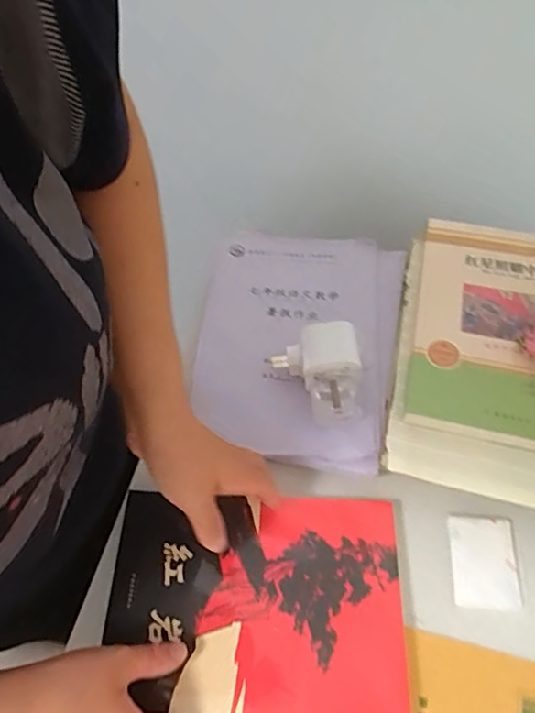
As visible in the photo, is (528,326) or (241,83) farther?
(528,326)

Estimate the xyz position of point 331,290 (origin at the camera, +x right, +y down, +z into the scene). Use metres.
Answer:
(0.068, -0.070, 0.558)

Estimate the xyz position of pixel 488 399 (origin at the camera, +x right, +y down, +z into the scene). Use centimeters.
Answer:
(18.3, 3.5, 43.0)

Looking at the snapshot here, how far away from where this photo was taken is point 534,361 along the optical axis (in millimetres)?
448

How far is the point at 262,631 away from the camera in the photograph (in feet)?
1.305

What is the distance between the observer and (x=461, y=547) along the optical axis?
44.1cm

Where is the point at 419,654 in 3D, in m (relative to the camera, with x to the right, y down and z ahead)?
(0.121, 0.237, 0.413)

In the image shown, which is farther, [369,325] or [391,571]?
[369,325]

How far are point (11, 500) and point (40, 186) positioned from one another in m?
0.136

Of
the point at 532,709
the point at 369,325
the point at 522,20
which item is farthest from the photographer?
the point at 369,325

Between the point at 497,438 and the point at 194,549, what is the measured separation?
0.269 metres

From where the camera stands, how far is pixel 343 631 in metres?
0.397

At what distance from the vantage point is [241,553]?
42.7cm

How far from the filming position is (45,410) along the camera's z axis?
22.0 centimetres

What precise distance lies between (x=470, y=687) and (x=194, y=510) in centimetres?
26.1

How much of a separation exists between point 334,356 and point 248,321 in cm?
12.2

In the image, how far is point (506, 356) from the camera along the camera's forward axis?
0.454 meters

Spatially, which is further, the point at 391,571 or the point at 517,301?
the point at 517,301

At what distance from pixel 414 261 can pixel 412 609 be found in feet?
1.059

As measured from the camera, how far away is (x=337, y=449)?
1.527 feet

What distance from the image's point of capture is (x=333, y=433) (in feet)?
1.556

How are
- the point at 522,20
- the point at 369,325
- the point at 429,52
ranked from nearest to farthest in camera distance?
the point at 522,20 → the point at 429,52 → the point at 369,325

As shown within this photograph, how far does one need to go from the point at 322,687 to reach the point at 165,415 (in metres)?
0.232
